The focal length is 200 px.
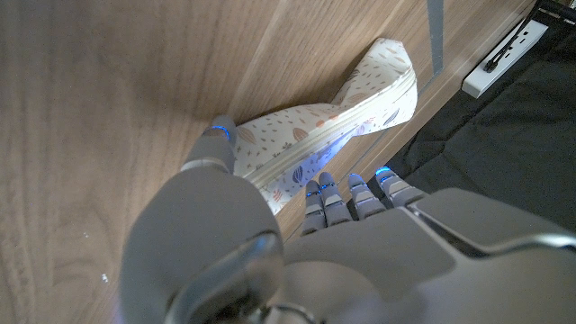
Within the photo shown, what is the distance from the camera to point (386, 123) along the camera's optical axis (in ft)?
0.596

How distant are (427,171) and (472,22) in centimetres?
45.3

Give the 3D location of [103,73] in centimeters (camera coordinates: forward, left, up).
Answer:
(8.7, 8.1, 3.9)

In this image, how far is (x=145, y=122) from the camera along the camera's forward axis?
112 mm

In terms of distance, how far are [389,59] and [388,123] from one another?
0.049m

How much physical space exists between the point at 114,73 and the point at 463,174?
0.780m

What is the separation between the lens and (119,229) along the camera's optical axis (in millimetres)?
157

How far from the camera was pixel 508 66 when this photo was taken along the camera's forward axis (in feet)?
1.433

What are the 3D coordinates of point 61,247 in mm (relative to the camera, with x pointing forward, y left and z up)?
(137, 156, -47)

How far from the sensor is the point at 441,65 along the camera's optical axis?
323mm

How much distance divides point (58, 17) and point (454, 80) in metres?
0.594

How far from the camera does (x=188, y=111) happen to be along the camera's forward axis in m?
0.122

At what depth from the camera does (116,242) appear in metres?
0.166

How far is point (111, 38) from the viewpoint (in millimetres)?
81

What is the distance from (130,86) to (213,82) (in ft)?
0.134

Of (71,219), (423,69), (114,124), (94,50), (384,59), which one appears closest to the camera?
(94,50)

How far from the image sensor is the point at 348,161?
1.291 feet

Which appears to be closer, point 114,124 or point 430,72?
point 114,124

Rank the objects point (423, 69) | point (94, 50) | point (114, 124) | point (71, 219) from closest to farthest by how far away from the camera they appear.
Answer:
point (94, 50)
point (114, 124)
point (71, 219)
point (423, 69)

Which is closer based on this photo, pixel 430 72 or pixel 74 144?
pixel 74 144

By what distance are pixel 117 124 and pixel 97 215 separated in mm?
72

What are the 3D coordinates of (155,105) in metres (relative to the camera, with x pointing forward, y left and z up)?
(0.109, 0.073, 0.033)

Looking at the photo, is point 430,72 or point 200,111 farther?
point 430,72
